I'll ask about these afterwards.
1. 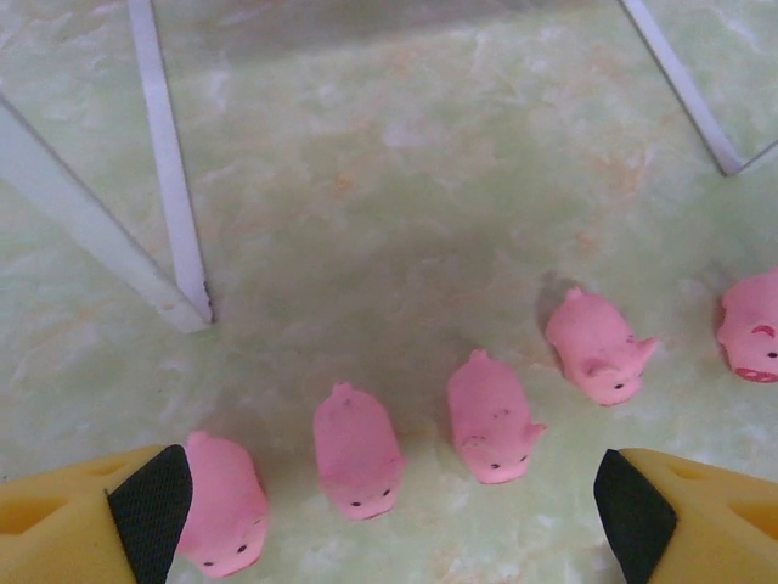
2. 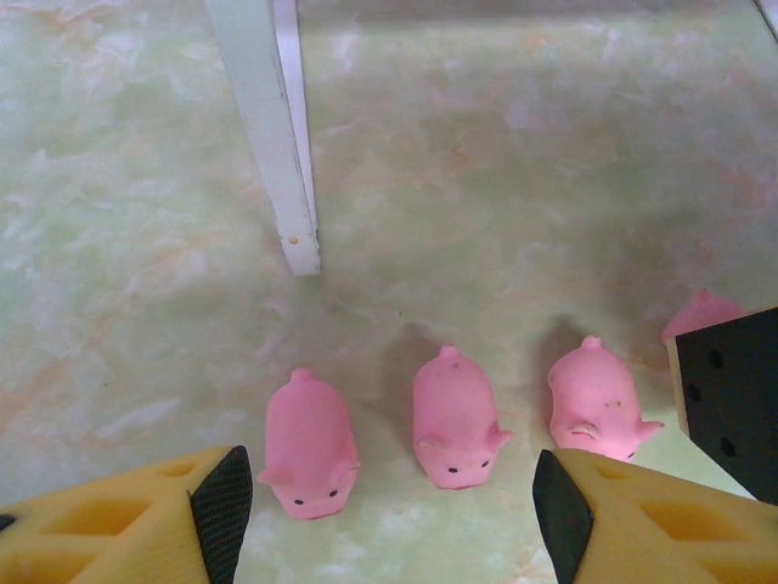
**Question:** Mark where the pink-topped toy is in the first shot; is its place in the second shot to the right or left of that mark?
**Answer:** left

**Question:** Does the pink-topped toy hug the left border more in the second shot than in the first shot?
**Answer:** yes

